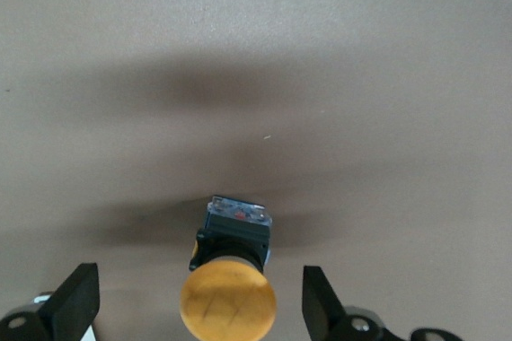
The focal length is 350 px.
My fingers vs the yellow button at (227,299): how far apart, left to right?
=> 1.1 centimetres right
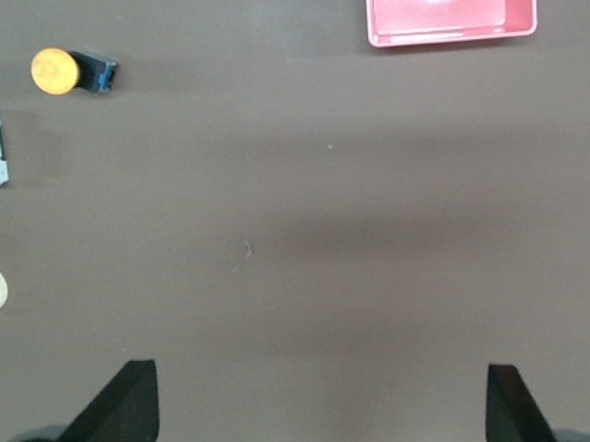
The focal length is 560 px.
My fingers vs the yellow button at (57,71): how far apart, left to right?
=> 24.6 centimetres left
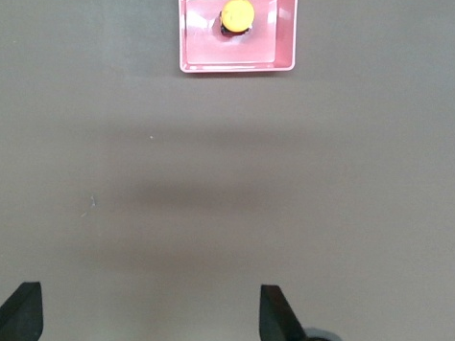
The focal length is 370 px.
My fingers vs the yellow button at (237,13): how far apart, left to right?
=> 8.2 centimetres right
